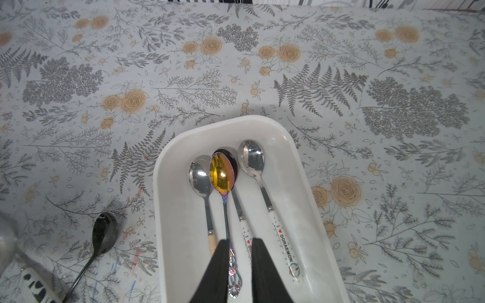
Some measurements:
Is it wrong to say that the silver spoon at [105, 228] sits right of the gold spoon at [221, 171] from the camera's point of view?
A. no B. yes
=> B. yes
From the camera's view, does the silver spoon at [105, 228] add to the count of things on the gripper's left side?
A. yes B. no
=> A. yes
